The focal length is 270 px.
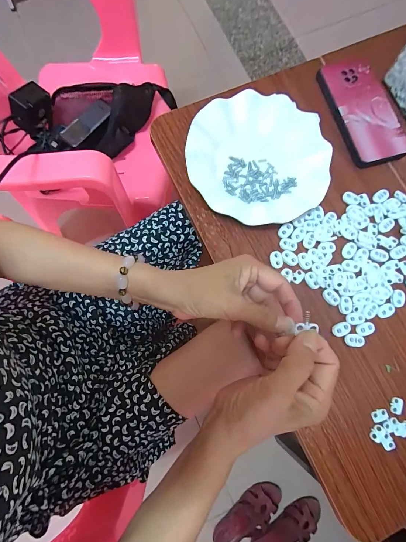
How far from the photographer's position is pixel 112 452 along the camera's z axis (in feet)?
1.07

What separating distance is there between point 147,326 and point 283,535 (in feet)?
2.32

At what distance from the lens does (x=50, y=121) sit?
2.087 feet

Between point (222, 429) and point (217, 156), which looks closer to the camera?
point (222, 429)

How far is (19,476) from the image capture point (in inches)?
7.22

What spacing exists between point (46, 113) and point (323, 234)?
64.6 cm

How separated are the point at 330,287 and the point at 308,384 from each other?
0.538ft

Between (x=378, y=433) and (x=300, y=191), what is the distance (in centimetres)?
30.9

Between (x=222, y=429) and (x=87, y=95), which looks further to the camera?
(x=87, y=95)

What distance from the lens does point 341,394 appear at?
0.33 m

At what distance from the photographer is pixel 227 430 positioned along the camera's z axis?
21.9 centimetres

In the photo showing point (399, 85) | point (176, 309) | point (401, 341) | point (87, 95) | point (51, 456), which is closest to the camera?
point (176, 309)

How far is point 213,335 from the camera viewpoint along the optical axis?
0.36 meters

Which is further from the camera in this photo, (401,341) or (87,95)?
(87,95)

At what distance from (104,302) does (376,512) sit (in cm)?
44.3

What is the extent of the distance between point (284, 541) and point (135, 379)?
720mm

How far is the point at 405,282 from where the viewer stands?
1.238 feet

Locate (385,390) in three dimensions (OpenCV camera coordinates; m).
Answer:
(0.217, 0.149, 0.337)

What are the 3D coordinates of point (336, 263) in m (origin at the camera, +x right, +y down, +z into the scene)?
(0.170, -0.004, 0.372)

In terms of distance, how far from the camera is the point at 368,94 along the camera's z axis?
1.454 feet

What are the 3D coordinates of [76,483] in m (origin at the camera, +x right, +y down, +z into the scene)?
(-0.171, 0.289, 0.324)

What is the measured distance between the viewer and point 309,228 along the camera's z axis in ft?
1.24

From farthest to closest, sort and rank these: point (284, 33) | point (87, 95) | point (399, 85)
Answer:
point (284, 33)
point (87, 95)
point (399, 85)
